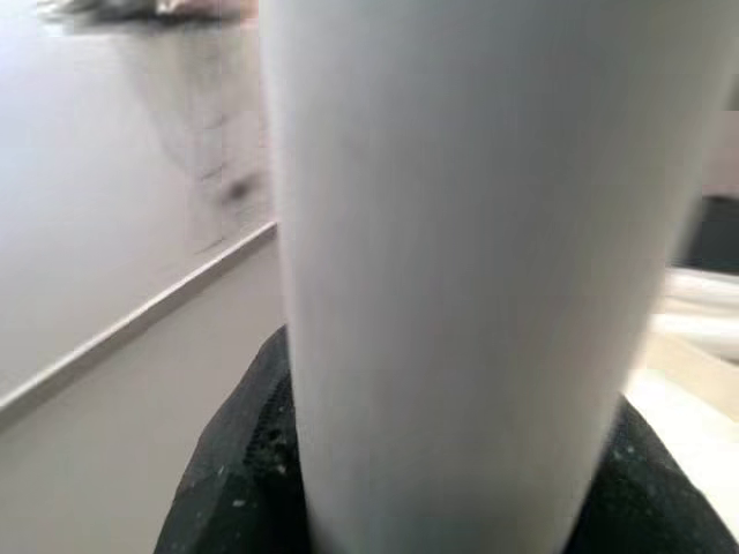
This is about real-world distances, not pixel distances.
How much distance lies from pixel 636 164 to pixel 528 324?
0.065ft

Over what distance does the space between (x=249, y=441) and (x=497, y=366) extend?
0.109ft

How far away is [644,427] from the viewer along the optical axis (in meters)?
0.067

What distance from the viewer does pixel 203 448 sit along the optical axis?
0.063 m

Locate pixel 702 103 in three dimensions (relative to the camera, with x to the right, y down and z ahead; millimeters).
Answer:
(32, -17, 46)

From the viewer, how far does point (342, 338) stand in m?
0.057

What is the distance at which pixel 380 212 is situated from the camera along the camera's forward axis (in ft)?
0.159

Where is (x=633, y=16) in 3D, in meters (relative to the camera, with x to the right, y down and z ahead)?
(0.022, -0.022, 0.039)

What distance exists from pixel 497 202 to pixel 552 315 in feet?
0.050

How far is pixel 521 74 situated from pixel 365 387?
39mm

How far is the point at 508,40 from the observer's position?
0.040m

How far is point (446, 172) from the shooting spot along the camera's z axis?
0.045m

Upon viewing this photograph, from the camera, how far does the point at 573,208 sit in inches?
1.82

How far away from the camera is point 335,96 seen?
46 millimetres

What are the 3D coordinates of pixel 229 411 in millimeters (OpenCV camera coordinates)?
(-21, 20, 67)

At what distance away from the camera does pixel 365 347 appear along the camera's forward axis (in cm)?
5.6

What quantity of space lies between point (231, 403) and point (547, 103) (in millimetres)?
58
